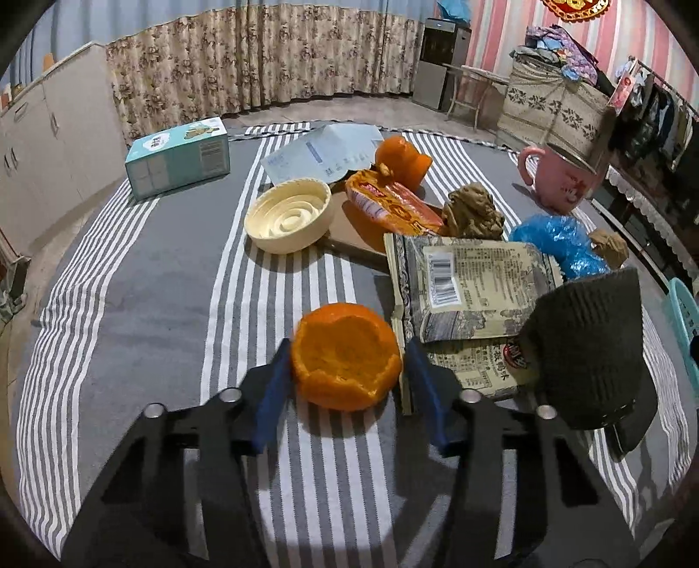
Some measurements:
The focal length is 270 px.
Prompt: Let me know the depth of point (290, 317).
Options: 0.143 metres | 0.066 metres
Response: 0.143 metres

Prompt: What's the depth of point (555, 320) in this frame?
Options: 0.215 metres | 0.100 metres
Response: 0.100 metres

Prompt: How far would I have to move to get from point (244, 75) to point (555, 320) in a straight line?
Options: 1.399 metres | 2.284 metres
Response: 2.284 metres

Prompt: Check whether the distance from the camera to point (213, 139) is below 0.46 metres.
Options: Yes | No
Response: Yes

